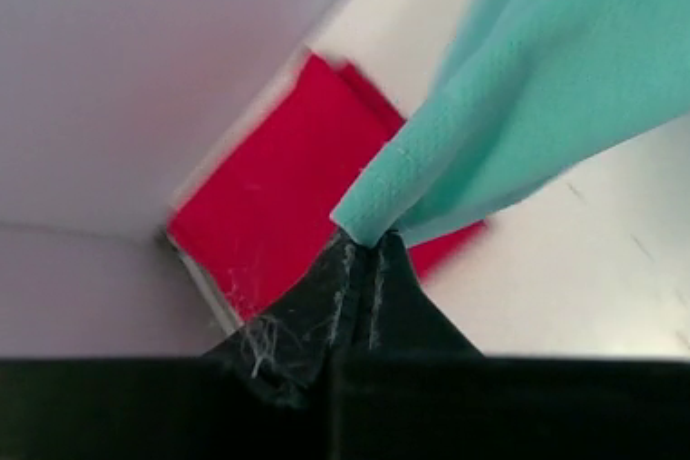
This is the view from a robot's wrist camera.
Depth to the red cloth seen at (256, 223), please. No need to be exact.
It's about 0.60 meters away.

